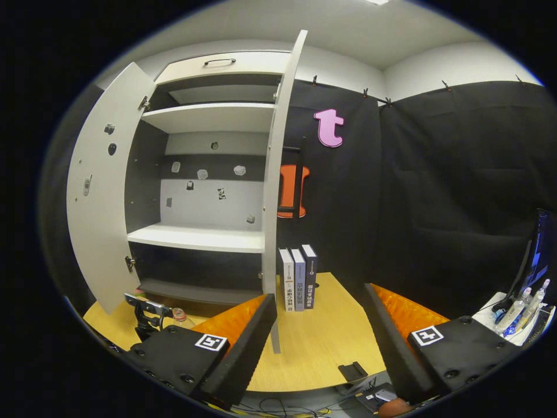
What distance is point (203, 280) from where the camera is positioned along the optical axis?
656 mm

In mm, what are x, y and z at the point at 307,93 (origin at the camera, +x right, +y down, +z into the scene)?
(146, -846, 970)

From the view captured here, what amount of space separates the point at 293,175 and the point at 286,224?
309 mm

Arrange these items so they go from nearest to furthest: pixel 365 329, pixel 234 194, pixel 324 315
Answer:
pixel 365 329 → pixel 324 315 → pixel 234 194

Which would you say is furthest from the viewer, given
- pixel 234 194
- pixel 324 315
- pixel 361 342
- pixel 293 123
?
pixel 293 123

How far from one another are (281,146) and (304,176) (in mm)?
788

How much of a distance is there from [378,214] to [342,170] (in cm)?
41.1

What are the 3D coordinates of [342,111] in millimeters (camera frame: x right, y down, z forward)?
(386, -732, 1007)

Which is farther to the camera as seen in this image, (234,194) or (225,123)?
(234,194)

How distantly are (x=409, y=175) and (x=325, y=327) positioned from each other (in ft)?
3.302

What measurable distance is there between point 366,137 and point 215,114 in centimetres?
95.2

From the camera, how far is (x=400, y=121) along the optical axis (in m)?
0.906

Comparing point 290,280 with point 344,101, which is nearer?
point 290,280

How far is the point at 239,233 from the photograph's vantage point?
707 millimetres

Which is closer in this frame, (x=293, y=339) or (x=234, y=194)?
(x=293, y=339)

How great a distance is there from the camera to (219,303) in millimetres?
532

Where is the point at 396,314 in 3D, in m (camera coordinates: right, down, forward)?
(0.068, 0.074, 0.078)

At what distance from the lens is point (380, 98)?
103.8cm

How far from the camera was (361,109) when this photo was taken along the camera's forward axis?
102.1 cm

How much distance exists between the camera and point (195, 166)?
761mm

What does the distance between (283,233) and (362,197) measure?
55.0 centimetres

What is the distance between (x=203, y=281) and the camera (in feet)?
2.127

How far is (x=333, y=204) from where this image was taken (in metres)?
1.045
